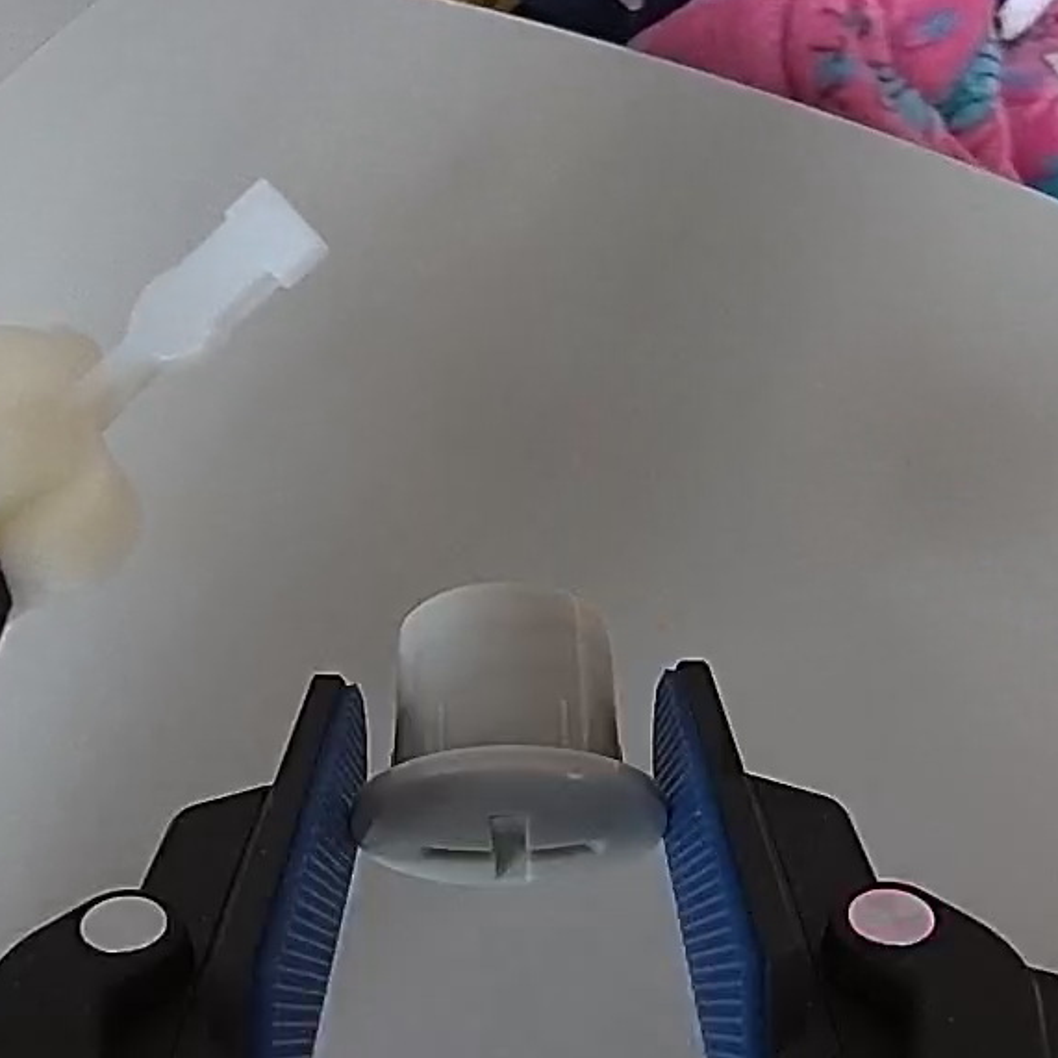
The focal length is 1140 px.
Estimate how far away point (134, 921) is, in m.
0.078
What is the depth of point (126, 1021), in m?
0.070
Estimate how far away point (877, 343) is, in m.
0.260
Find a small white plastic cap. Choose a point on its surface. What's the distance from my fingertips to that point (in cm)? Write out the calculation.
Where the fingertips would meet: at (520, 738), depth ≈ 12.9 cm
Small white plastic cap: at (504, 786), depth ≈ 10.2 cm
Ahead = object depth − fingertip depth = 10.2 − 12.9 = -2.7 cm
Right of the fingertips ≈ -0.2 cm
Down from the fingertips ≈ -0.3 cm
Straight-line distance = √(ahead² + right² + down²) = √((-2.7)² + (-0.2)² + (-0.3)²) = 2.7 cm
